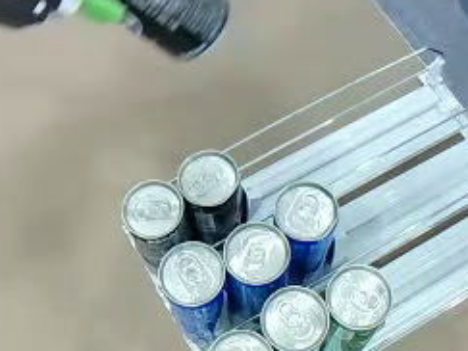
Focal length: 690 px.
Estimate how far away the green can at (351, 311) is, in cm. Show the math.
Actual span: about 4.4 cm
Edges: (329, 311), (387, 313)
Span in pixels = sqrt((387 - 329)^2 + (313 - 311)^2) = 58 px
Depth = focal length * actual span / span in pixels = 690 * 4.4 / 58 = 52.3 cm
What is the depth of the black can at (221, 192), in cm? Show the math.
Actual span: about 4.8 cm
Edges: (187, 206), (241, 185)
Span in pixels = sqrt((241 - 187)^2 + (206 - 185)^2) = 58 px
Depth = focal length * actual span / span in pixels = 690 * 4.8 / 58 = 57.1 cm
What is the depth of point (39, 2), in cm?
31.2
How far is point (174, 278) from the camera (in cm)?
52.4
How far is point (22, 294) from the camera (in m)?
0.662
